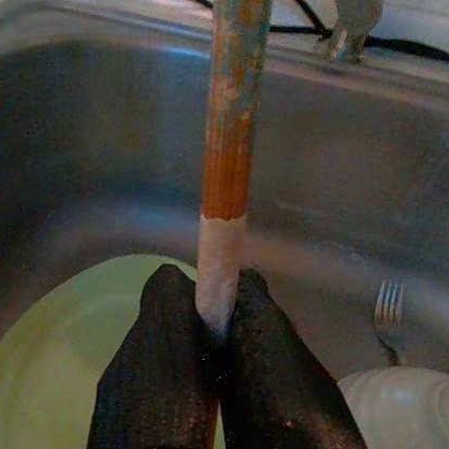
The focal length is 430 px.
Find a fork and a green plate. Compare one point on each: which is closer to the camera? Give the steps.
Fork: at (388, 303), depth ≈ 39.7 cm
Green plate: at (26, 413), depth ≈ 26.1 cm
Compare the depths: 26.1 < 39.7
Closer: green plate
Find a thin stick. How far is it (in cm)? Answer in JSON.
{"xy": [241, 20], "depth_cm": 6.3}
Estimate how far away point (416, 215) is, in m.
0.38
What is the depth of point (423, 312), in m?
0.39
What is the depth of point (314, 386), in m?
0.06
